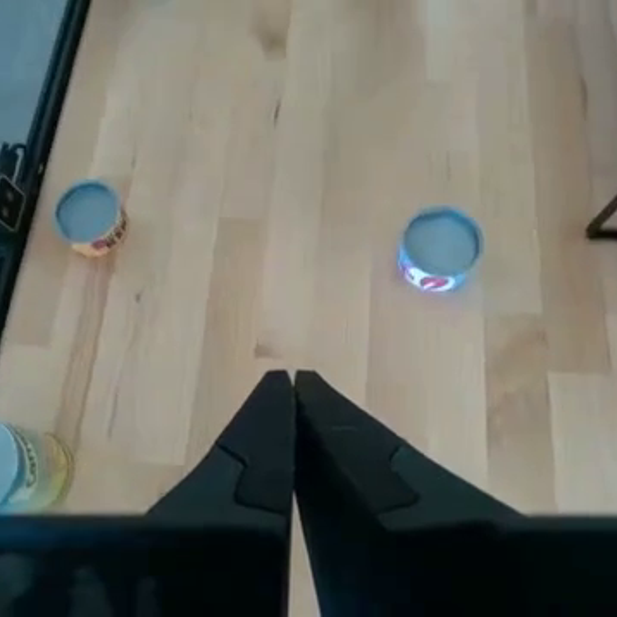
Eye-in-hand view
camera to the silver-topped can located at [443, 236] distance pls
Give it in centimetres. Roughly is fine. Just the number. 46
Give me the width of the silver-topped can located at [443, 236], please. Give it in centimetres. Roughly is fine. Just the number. 6
